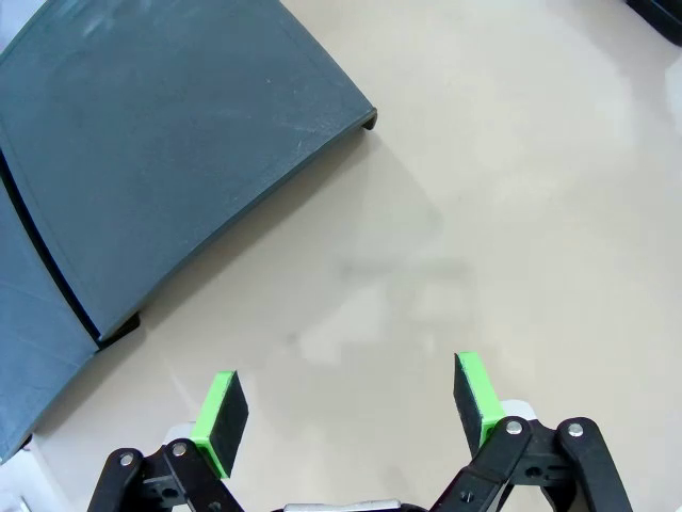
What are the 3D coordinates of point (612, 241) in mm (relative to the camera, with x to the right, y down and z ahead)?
(185, -14, 221)

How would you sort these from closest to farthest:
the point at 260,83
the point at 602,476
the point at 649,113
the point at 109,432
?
the point at 602,476 < the point at 260,83 < the point at 649,113 < the point at 109,432

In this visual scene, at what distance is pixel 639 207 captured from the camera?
0.218m

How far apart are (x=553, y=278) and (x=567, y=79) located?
153 mm

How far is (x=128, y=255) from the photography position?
0.668ft

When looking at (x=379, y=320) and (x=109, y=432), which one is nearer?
(x=379, y=320)

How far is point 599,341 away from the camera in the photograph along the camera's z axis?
0.216 meters

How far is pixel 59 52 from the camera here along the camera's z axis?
0.188 meters

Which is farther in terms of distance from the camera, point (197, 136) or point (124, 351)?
point (124, 351)

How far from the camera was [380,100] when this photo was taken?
10.08 inches

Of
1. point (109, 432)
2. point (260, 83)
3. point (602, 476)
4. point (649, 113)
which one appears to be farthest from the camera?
point (109, 432)

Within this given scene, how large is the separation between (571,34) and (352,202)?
233mm

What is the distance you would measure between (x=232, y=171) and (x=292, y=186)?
6.7 centimetres

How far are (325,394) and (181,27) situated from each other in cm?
24.9

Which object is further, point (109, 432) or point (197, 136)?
point (109, 432)

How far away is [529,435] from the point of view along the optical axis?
0.286 feet

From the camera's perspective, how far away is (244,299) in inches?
10.16

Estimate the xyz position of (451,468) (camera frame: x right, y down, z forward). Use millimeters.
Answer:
(72, 137, 225)

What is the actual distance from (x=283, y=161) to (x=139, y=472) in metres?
0.159

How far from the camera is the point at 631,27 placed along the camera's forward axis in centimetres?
22.8

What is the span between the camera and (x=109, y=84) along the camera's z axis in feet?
0.632

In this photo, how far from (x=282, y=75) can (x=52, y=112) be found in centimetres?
16.2

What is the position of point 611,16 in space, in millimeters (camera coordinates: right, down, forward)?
(238, -218, 232)
